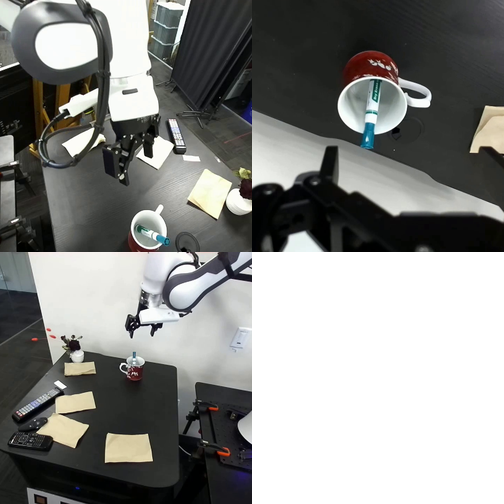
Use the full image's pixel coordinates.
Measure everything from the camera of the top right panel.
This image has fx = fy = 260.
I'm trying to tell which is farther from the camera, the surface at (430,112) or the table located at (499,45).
Looks like the surface at (430,112).

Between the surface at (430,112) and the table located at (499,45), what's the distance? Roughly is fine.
They're about 15 centimetres apart.

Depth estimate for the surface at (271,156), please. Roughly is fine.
It's about 54 centimetres away.

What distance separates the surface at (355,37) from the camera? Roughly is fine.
I'd say 38 centimetres.

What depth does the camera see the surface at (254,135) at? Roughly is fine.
That's 52 centimetres.

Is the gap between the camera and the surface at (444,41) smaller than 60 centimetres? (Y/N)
Y

